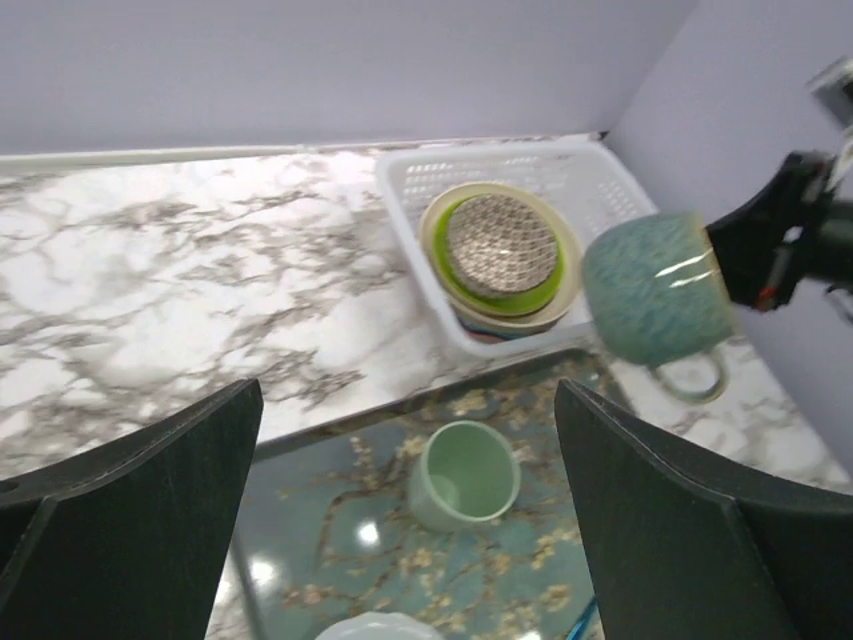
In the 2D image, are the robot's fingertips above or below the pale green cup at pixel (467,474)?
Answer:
Above.
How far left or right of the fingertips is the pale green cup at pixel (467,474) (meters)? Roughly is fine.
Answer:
Right 0.04 m.
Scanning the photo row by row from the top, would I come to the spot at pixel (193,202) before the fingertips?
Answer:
Yes.
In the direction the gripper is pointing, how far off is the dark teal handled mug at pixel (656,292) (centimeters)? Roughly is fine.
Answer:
About 15 cm.
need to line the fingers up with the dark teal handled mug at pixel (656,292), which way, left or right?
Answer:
Right.
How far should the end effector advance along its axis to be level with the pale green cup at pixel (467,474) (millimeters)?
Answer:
About 119 mm.
